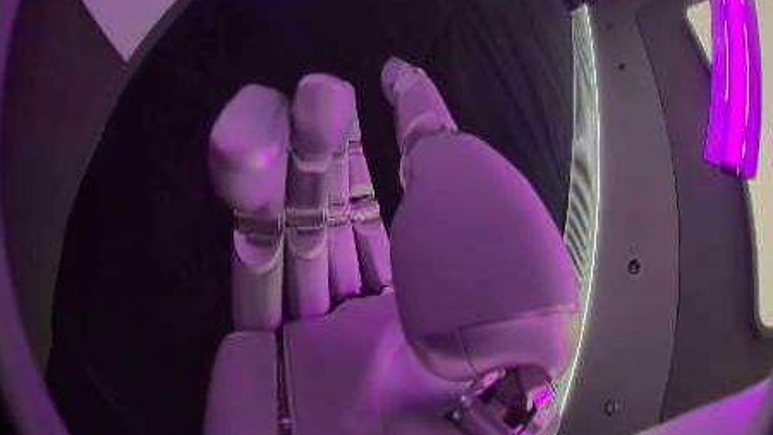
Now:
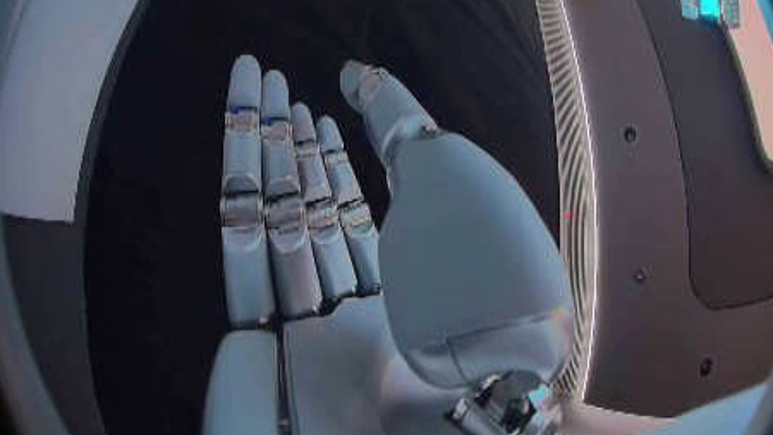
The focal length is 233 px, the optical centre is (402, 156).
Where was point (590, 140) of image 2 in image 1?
[593, 263]
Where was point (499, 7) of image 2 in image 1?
[538, 103]
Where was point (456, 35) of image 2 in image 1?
[494, 111]
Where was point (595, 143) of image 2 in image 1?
[598, 268]
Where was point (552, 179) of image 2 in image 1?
hidden
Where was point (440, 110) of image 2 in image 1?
hidden
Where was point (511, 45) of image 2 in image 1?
[541, 142]
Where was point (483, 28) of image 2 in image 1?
[520, 116]
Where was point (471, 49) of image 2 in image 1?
[504, 130]
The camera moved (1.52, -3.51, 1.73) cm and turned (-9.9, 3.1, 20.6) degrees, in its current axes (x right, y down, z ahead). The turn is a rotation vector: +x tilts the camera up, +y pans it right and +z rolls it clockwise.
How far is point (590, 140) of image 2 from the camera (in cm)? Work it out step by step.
Match in image 1: (593, 263)
Lens distortion: too large to triangulate
Depth by eye ≈ 134.6 cm
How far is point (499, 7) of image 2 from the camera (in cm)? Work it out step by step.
Match in image 1: (538, 103)
Lens distortion: too large to triangulate
Depth by eye ≈ 127.4 cm
